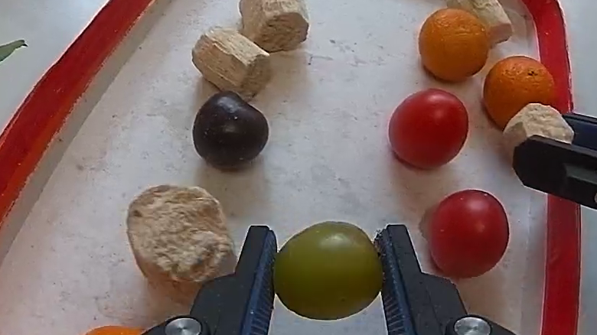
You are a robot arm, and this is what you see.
After spinning the image a half circle, would the red-rimmed tray near x=59, y=83 lie left or right of centre? Return JSON.
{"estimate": "right"}
Approaching the green fruit near x=328, y=271 to sweep it apart from the dark plum near x=229, y=129: come at it from the right or left, in camera terms? Return JSON.
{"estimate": "left"}
With zero at the image's left edge, would a horizontal ruler reading at the green fruit near x=328, y=271 exceed one at the dark plum near x=229, y=129? Return JSON.
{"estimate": "yes"}
If you slide a card upward over the picture from the bottom, which of the green fruit near x=328, y=271 or the dark plum near x=229, y=129 disappears later? Return JSON.
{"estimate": "the dark plum"}
A list sorted from nearest to farthest from the camera puts the green fruit near x=328, y=271 before the dark plum near x=229, y=129. Is that order correct or wrong? Return JSON.
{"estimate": "correct"}
